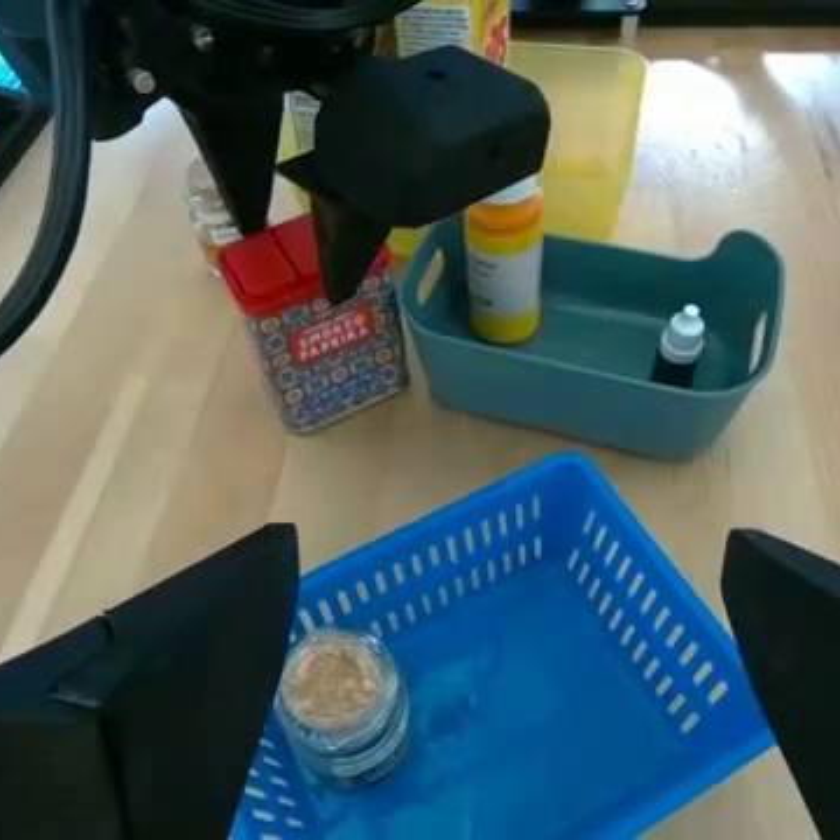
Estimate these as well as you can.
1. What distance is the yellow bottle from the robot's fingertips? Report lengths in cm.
The yellow bottle is 23.7 cm away.
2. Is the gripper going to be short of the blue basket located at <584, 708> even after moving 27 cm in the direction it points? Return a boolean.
false
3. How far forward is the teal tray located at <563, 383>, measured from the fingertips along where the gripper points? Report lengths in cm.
Approximately 19.5 cm.
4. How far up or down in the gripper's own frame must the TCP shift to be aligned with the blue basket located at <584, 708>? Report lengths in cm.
For the arm to point straight at the blue basket located at <584, 708>, its up/down shift in gripper coordinates is 13.1 cm down.
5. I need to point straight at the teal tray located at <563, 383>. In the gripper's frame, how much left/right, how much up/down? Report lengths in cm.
To line the gripper up with the teal tray located at <563, 383> in its own frame, it should move 3.9 cm to the right and 3.2 cm down.
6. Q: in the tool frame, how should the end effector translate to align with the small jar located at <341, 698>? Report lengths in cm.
You'd go 3.9 cm to the left and 9.5 cm down.
